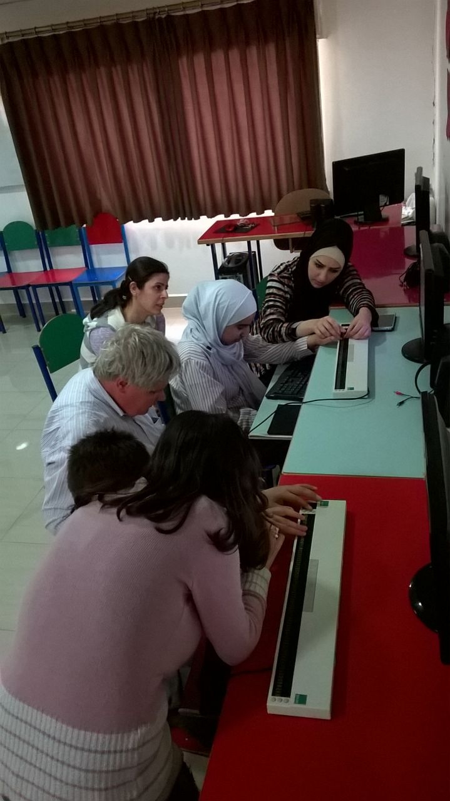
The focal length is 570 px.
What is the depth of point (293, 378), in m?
2.109
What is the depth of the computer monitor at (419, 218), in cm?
230.7
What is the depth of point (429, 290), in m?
1.622
